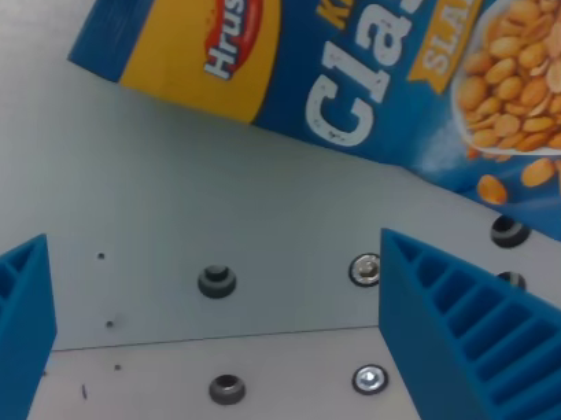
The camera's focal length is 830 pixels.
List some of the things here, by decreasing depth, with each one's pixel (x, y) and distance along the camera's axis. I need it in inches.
metal screw: [225, 390], 16.1 in
metal screw: [368, 379], 16.1 in
metal screw: [216, 282], 15.2 in
metal screw: [365, 269], 15.2 in
metal screw: [506, 232], 15.0 in

